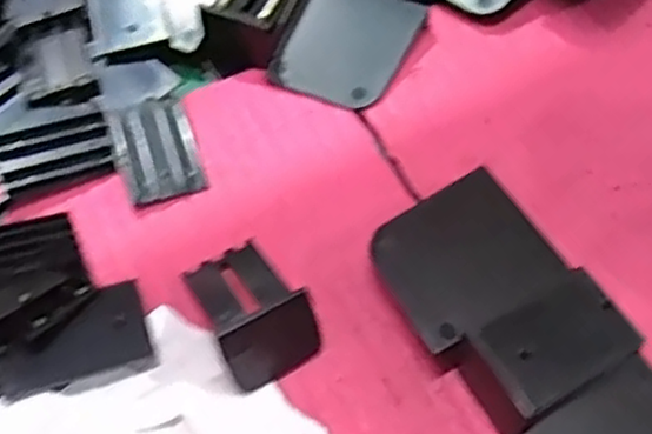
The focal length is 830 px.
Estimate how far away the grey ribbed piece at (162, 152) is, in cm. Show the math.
Opposite edges: (141, 103), (167, 200)
Real size ≈ 4.8 cm
Size in pixels = √((167 − 141)² + (200 − 103)²) = 100 px
Distance from the camera = focal length × real size / size in pixels = 830 × 4.8 / 100 = 39.8 cm
